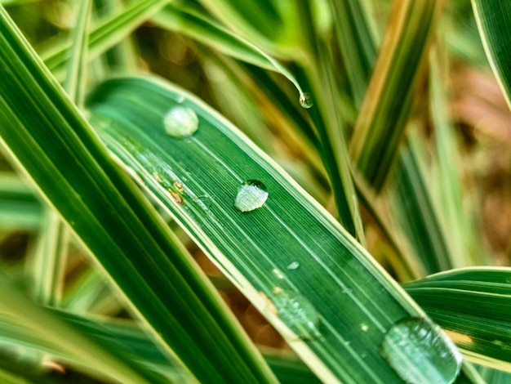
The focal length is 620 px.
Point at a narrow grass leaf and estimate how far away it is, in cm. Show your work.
Location: (218, 38)
Edges: (161, 11), (303, 91)
Apparent size = √((303 − 161)² + (91 − 11)²) = 163 px
True size ≈ 2.8 cm
Distance = focal length × true size ÷ apparent size = 620 × 2.8 ÷ 163 = 10.7 cm
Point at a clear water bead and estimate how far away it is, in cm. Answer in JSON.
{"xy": [298, 314], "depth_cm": 7.0}
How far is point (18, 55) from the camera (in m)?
0.08
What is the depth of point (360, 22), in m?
0.12
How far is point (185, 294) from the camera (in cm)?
8.2
